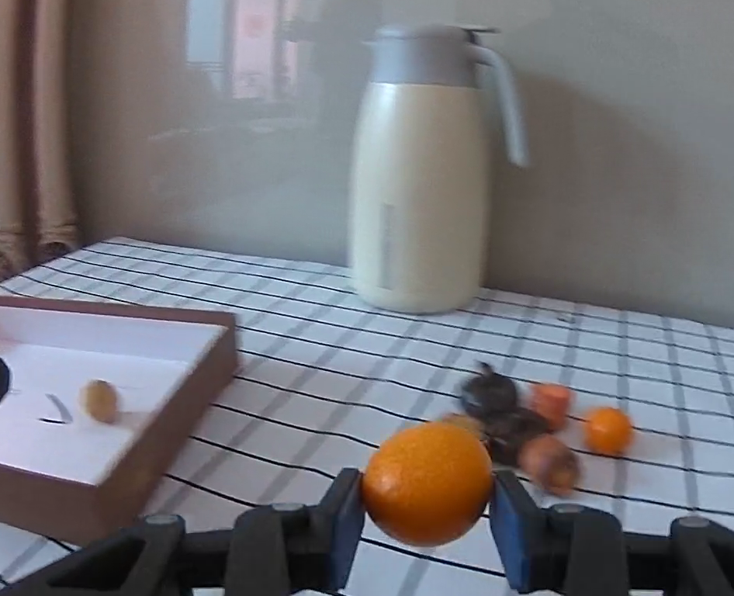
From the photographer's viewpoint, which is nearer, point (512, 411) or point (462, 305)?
point (512, 411)

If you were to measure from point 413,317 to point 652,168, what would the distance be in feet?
0.98

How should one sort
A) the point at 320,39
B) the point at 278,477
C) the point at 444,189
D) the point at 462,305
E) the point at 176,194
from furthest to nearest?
the point at 176,194
the point at 320,39
the point at 462,305
the point at 444,189
the point at 278,477

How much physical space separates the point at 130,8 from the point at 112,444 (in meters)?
0.69

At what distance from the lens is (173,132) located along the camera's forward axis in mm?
776

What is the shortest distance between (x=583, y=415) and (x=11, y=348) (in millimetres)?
502

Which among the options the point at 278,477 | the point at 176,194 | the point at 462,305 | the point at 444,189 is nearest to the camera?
the point at 278,477

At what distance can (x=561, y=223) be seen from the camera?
1.977 ft

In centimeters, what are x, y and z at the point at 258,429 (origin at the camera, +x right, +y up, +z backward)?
(-7.4, -8.7, -37.9)

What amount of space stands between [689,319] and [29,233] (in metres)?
0.94

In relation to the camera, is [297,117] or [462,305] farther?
[297,117]

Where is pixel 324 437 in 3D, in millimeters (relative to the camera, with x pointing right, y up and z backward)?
(-29, -91, -373)

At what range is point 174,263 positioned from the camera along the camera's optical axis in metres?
0.71

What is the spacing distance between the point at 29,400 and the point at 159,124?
0.51 m

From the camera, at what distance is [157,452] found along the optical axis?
31.4cm

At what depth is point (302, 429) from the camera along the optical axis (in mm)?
381

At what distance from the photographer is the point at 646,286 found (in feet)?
1.91

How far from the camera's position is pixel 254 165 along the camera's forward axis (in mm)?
738

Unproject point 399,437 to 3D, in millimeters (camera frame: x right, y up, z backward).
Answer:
(8, -34, -140)

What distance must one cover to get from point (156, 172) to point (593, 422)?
70.3 centimetres

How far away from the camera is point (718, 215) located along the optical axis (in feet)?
1.73

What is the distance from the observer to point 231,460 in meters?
0.34

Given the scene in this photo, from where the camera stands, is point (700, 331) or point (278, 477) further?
point (700, 331)
